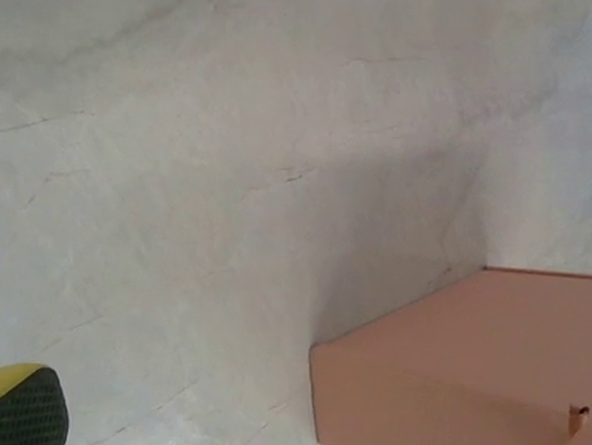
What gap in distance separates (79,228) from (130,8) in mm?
66

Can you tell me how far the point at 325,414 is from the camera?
0.768ft

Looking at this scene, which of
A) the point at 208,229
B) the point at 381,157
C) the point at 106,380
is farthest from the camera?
the point at 381,157

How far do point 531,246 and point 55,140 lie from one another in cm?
32.5

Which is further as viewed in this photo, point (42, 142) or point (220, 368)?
point (220, 368)

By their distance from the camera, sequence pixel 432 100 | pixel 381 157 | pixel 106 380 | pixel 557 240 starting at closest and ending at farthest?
pixel 106 380, pixel 381 157, pixel 432 100, pixel 557 240

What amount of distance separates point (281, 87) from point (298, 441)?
0.14 m

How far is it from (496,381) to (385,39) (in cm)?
15.5

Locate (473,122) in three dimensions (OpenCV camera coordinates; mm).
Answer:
(101, -57, 324)

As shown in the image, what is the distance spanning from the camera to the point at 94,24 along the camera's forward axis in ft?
0.54

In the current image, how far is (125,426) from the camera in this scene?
0.586 feet

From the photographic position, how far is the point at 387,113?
0.867 feet

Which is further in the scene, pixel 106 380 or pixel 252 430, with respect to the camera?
pixel 252 430

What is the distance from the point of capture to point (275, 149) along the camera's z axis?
0.21 m

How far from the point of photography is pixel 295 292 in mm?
227

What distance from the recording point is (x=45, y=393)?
93 millimetres

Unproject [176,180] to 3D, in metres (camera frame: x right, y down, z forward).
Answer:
(-0.037, -0.013, 0.186)

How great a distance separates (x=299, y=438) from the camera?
0.765 feet

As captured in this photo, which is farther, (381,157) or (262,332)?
(381,157)

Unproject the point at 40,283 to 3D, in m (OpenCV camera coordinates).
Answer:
(-0.067, 0.016, 0.158)

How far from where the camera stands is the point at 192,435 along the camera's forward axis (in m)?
0.20

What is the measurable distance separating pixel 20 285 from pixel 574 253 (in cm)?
41.8

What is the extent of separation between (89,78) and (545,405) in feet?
0.53
